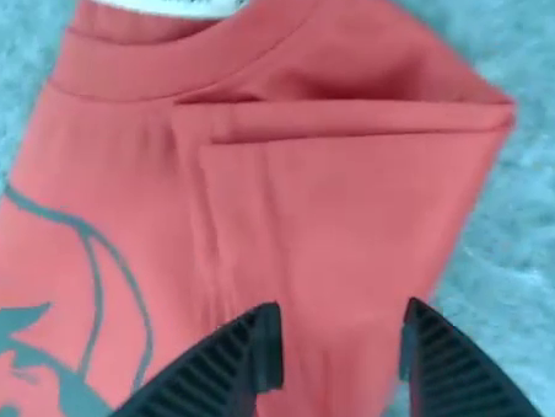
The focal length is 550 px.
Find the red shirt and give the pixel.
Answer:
[328,178]

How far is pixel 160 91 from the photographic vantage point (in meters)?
0.171

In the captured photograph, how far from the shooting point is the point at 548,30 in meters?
0.159

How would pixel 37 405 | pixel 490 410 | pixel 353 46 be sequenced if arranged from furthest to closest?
pixel 37 405, pixel 353 46, pixel 490 410

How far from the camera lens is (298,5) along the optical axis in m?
0.154

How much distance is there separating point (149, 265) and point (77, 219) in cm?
2.7

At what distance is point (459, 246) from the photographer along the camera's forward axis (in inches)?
6.76

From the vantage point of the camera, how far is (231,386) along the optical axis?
0.334 feet

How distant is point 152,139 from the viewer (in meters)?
0.177

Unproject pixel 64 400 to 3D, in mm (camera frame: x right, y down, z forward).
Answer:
(-76, 68, 201)

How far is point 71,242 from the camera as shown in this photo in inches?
7.47

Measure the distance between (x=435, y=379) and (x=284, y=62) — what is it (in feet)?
0.321

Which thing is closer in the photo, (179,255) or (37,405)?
(179,255)

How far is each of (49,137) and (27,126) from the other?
1.0 cm

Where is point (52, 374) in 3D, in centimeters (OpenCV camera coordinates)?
(-8.0, 5.9, 20.1)

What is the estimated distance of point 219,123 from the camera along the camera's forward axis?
160 millimetres

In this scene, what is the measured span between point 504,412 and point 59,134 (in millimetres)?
154
